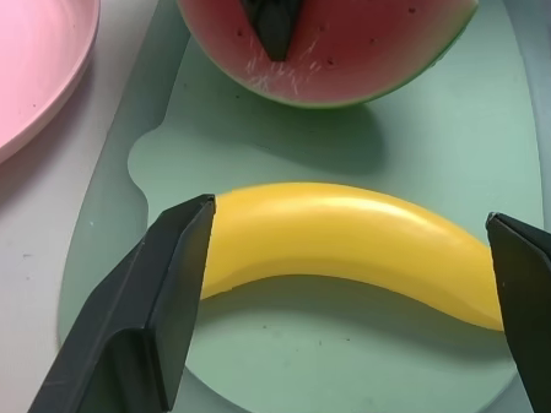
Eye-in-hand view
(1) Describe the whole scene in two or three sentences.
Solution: A smooth yellow banana, which looks like a toy, lies on a pale green surface between two dark gripper fingers. Above it is a red piece of watermelon with a green rind, partly covered by another dark part. The edge of a pink dish shows at the top left, on a pale surface.
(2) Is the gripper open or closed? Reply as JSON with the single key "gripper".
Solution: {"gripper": "open"}
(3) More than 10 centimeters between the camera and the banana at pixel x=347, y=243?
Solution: yes
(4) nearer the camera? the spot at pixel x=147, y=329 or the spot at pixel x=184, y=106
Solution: spot at pixel x=147, y=329
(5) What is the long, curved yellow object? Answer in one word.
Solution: Banana
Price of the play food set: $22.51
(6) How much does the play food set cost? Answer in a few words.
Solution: It costs $22.51.
